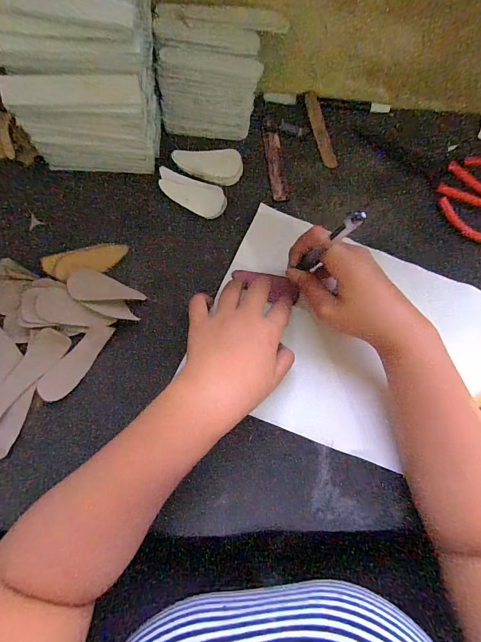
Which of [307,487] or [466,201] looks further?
[466,201]

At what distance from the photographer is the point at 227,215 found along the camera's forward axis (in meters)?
0.356

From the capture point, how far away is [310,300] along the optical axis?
30.3cm

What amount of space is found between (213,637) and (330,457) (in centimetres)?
16.4

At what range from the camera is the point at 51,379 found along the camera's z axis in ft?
1.023

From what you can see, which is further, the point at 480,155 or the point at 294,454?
the point at 480,155

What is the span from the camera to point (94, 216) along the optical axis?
13.52 inches

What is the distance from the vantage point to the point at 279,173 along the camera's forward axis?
0.376 meters

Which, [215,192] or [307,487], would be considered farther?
[215,192]

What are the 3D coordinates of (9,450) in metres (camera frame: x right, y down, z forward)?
(-0.204, 0.114, 0.299)

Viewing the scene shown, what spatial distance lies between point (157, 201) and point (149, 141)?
0.055 metres

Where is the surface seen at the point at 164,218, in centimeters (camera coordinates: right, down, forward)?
(-7.9, -10.6, 35.0)

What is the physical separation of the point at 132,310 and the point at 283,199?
20.0 cm

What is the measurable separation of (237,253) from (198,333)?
0.114 metres

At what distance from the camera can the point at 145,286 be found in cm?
33.9

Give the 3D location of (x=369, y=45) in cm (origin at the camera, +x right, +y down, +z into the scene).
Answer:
(14.0, -30.0, 36.8)

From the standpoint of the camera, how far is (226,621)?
0.244 m

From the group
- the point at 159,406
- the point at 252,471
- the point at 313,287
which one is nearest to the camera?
the point at 159,406

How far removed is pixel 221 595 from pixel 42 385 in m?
0.232

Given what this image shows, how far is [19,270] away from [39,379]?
4.22 inches

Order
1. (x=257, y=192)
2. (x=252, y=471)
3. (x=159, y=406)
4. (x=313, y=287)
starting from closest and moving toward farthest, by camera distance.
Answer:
(x=159, y=406) → (x=313, y=287) → (x=252, y=471) → (x=257, y=192)

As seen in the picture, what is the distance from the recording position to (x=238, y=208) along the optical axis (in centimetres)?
35.8

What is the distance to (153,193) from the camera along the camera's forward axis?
348 mm
